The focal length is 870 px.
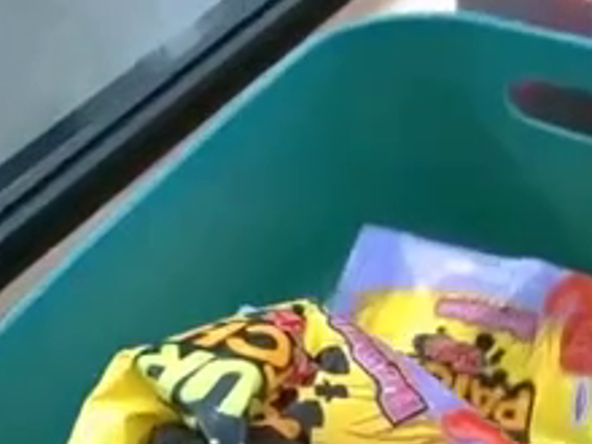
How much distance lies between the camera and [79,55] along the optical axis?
1946 mm

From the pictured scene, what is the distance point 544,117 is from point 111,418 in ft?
0.66

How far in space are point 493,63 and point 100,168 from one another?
150mm

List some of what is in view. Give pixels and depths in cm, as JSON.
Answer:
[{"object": "yellow packet", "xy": [200, 399], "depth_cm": 10.2}]

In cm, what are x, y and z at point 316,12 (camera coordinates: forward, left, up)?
(40.2, -0.7, 9.2)

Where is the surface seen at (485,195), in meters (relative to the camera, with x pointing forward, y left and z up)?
(0.279, -0.055, 0.007)

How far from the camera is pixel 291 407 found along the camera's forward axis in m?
0.11

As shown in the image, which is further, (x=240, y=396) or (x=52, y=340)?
(x=52, y=340)

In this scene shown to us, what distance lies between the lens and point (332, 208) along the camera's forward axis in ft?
0.92

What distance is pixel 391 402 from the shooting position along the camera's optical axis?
0.12 metres

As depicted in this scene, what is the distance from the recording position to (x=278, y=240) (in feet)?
0.88

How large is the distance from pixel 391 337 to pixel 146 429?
5.19 inches

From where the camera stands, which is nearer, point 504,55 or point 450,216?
point 504,55

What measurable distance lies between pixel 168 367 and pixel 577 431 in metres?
0.14

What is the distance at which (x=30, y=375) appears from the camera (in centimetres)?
20.4

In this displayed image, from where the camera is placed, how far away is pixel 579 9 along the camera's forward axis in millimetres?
305

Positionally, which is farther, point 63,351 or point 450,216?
point 450,216

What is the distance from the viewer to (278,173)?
0.852ft
